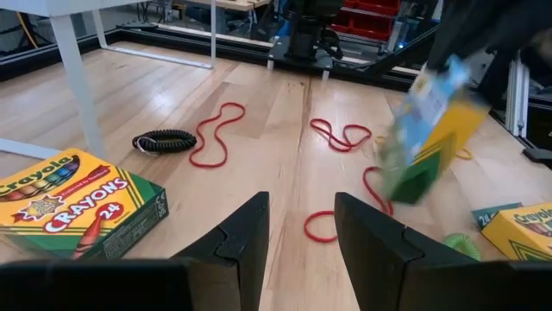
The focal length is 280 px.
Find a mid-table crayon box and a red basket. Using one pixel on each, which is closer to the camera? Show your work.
Mid-table crayon box: pixel (81, 208), depth ≈ 17.7 cm
Red basket: pixel (371, 26), depth ≈ 349.5 cm
Depths: 17.7 < 349.5
Closer to the camera: mid-table crayon box
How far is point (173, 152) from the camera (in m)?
0.284
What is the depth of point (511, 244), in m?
0.227
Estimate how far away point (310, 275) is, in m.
0.192
